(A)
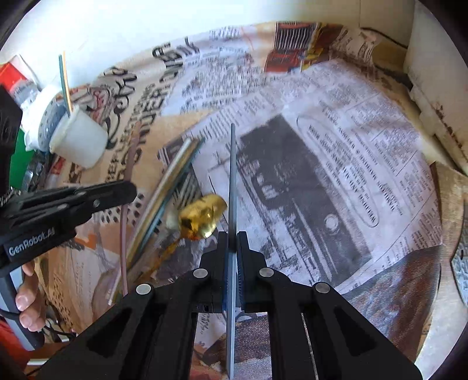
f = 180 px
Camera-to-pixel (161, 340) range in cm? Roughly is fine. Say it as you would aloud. four centimetres
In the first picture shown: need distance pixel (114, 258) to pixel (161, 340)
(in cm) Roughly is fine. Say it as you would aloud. nineteen centimetres
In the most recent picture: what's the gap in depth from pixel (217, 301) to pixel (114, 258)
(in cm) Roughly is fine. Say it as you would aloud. twelve centimetres
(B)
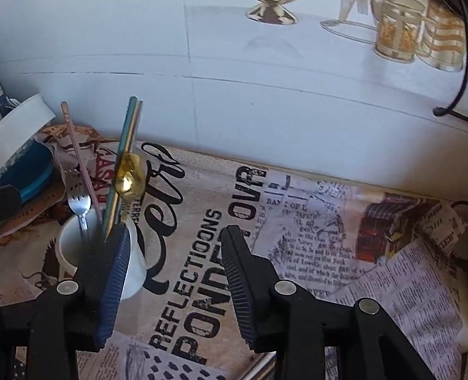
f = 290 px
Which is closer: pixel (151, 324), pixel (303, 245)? pixel (151, 324)
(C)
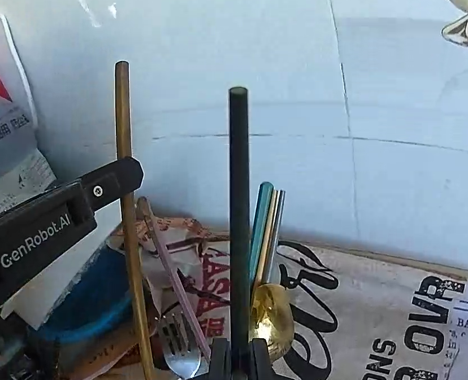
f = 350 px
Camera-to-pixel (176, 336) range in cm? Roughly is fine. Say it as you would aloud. twenty-two centimetres
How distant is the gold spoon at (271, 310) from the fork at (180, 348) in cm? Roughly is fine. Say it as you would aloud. seven centimetres
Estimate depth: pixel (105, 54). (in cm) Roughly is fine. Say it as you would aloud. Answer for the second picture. thirty-four centimetres
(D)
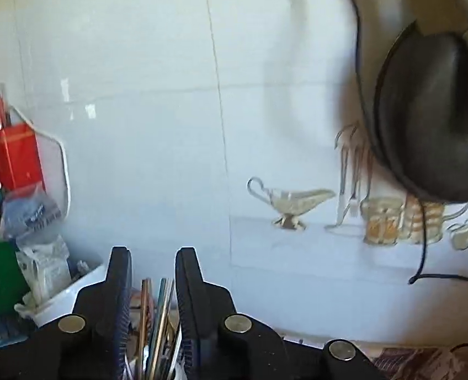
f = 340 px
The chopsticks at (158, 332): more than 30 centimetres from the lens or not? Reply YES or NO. YES
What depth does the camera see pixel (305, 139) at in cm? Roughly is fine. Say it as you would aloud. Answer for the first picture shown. sixteen centimetres
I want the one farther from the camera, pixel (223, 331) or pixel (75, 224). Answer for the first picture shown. pixel (223, 331)
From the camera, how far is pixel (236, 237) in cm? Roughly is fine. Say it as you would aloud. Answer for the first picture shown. twelve centimetres
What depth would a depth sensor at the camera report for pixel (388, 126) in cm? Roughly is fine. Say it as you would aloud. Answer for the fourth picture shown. thirty-seven centimetres
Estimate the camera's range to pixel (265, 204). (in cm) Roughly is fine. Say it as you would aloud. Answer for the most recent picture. fifty-two centimetres
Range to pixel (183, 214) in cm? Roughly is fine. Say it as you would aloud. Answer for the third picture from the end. forty-two centimetres
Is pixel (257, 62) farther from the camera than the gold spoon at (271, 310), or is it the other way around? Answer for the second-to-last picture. pixel (257, 62)
